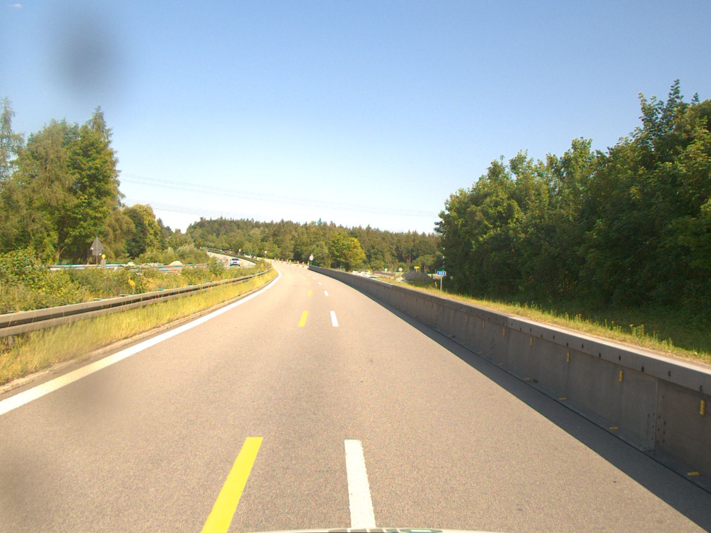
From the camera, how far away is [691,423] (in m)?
5.60

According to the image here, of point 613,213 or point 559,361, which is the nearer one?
point 559,361

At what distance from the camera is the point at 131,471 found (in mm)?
5258

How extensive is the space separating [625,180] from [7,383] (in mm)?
27550

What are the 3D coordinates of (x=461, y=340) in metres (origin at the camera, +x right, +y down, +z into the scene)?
(2.14, 1.42, 14.42)

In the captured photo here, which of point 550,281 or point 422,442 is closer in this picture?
point 422,442

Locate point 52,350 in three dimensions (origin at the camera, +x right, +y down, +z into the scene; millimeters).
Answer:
(-4316, 1139, 10185)

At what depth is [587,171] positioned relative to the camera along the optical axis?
35.1 meters

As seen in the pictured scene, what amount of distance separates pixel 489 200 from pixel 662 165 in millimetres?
23726

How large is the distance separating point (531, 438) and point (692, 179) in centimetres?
1820

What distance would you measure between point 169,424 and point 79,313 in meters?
6.72

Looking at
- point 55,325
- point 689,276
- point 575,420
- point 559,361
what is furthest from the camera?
point 689,276

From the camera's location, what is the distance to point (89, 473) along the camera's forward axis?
208 inches

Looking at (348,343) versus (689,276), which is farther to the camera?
(689,276)

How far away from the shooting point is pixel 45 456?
18.3ft

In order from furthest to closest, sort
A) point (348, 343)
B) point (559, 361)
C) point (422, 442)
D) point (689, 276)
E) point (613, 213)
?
point (613, 213) → point (689, 276) → point (348, 343) → point (559, 361) → point (422, 442)

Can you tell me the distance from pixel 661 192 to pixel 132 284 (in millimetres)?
18764

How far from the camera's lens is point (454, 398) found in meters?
8.36

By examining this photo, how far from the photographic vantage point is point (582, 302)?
109 ft

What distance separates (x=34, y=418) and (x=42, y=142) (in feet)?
182

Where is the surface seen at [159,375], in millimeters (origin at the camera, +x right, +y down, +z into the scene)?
(-2709, 1440, 9908)

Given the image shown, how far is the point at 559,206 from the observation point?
39414 mm

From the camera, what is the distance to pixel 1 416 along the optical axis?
283 inches
